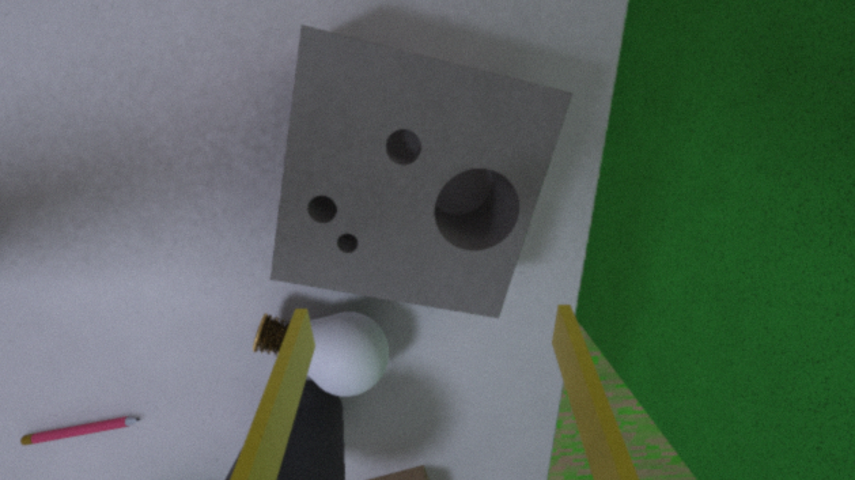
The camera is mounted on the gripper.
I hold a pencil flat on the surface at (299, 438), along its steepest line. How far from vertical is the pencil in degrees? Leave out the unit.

6

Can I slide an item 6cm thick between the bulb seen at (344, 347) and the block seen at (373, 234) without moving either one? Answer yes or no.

no

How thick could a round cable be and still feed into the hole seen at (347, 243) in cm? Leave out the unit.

1

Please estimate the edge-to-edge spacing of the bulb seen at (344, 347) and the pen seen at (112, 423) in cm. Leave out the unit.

12

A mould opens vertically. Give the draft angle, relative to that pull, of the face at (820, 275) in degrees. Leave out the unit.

0

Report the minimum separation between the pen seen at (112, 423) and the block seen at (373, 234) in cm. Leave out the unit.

19

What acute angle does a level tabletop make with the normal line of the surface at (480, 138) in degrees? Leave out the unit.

90

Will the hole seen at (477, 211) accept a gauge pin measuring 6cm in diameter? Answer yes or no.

no

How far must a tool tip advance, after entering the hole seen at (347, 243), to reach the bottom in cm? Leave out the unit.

2

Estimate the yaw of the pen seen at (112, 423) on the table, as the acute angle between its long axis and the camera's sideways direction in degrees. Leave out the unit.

9

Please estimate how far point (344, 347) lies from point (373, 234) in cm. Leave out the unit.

8

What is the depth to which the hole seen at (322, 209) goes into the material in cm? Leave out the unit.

2

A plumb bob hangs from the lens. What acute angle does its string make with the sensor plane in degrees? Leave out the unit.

69

